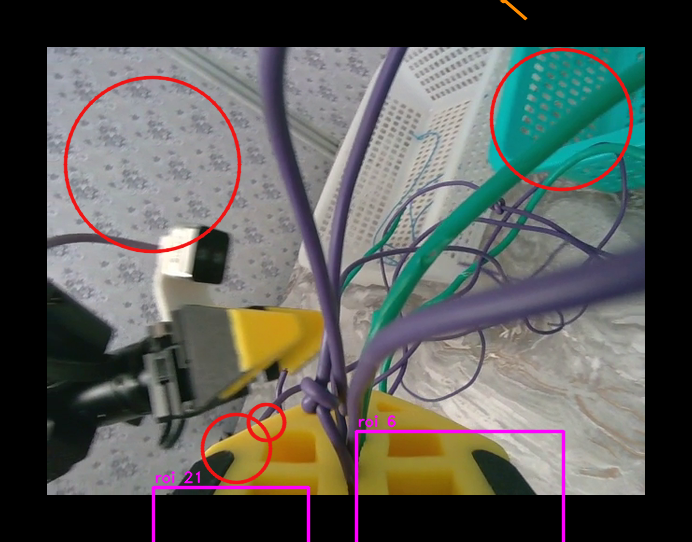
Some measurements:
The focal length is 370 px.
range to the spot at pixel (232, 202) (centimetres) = 81.3
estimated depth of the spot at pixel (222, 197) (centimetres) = 80.2
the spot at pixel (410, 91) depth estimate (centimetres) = 55.9
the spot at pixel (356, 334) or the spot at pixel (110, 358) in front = spot at pixel (110, 358)
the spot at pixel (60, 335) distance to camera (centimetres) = 23.5
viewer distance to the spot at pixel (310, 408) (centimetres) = 7.6
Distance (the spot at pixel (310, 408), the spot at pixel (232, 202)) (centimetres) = 79.9
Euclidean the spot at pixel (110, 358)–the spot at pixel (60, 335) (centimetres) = 3.7
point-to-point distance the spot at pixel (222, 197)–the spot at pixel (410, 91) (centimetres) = 45.9
